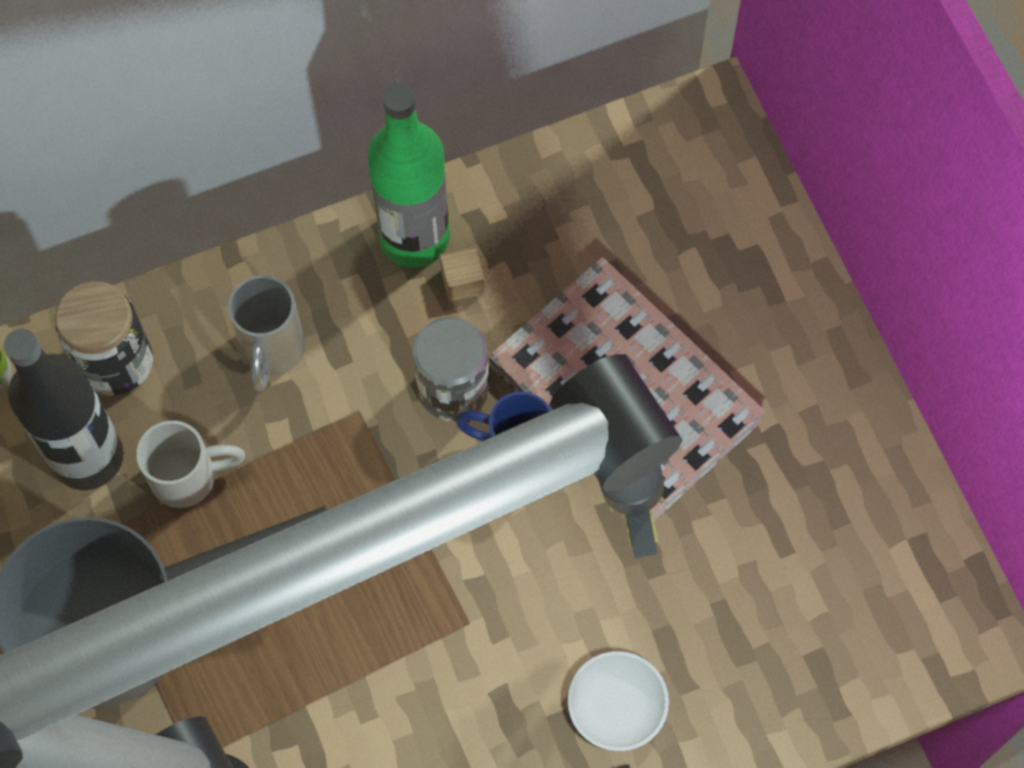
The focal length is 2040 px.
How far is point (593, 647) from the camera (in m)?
2.036
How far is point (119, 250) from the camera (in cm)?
234.4
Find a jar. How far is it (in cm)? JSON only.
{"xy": [104, 337], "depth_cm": 202.6}
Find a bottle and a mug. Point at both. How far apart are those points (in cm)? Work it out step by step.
Bottle: pixel (62, 414), depth ≈ 192.0 cm
Mug: pixel (181, 463), depth ≈ 210.3 cm
Gap across the image ≈ 9.8 cm
Depth gap = 210.3 − 192.0 = 18.3 cm
Distance = √(gap across the image² + depth gap²) = √(9.8² + 18.3²) = 20.8 cm
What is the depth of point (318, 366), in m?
2.148
